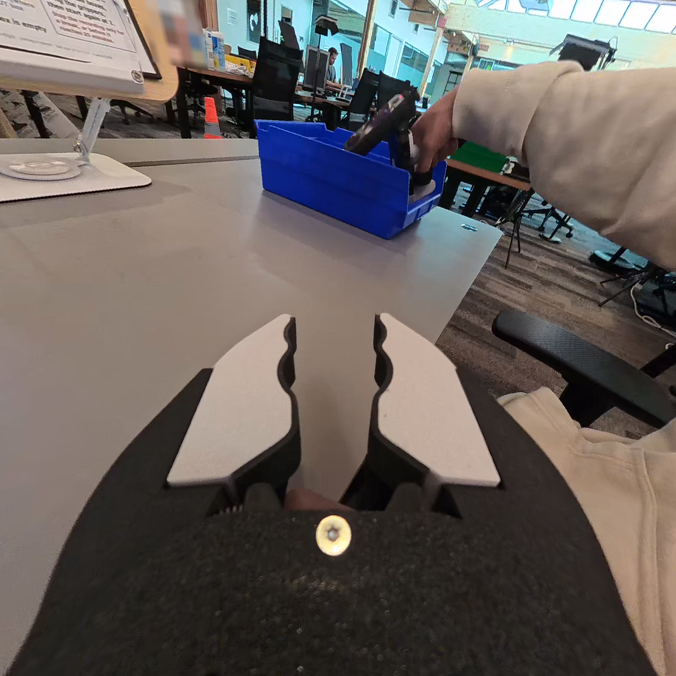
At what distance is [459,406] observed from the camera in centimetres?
7.9

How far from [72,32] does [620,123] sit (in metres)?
0.59

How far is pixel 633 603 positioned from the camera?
187 millimetres

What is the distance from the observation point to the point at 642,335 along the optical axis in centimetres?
198.0

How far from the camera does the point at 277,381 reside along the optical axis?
0.285 ft

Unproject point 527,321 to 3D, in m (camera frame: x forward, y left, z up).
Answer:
(0.427, -0.286, 0.025)

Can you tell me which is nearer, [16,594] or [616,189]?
[16,594]

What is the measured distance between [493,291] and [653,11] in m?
6.38

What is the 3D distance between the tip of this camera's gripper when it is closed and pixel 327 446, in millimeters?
90

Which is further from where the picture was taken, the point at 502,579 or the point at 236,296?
the point at 236,296

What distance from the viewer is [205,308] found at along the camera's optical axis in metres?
0.26

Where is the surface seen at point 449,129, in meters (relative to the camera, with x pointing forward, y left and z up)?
(0.431, -0.169, 0.317)

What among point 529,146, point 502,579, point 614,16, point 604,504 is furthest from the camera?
point 614,16

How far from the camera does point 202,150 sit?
64.9cm

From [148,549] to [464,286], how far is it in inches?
16.27

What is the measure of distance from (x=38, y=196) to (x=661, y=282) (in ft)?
13.09

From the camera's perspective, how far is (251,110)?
254.4 cm

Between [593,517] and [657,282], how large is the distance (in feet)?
12.37

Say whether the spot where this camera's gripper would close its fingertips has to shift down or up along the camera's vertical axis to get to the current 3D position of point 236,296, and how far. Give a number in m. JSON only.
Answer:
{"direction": "up", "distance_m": 0.031}

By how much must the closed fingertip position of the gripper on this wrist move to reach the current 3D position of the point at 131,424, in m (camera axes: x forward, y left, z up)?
(0.027, 0.123, -0.062)

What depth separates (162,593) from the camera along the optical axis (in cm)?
4.3

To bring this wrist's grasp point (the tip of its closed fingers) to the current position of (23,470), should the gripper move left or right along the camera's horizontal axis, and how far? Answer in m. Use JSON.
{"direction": "left", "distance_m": 0.158}

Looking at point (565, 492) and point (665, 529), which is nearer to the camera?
point (565, 492)

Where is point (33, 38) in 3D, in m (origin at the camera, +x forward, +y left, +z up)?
(0.286, 0.306, 0.302)

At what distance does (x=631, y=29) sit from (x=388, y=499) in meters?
8.12

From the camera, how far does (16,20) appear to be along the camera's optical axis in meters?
0.28

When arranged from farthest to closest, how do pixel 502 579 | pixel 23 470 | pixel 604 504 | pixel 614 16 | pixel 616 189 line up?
pixel 614 16 → pixel 616 189 → pixel 604 504 → pixel 23 470 → pixel 502 579
